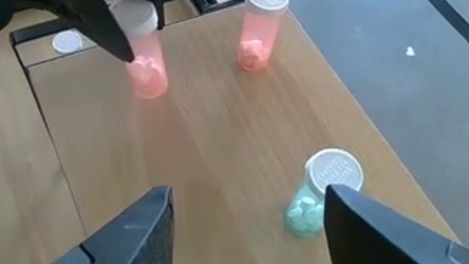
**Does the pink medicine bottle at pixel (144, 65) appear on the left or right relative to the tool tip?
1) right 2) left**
2

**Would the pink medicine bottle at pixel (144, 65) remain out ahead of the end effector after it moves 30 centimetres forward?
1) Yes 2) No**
2

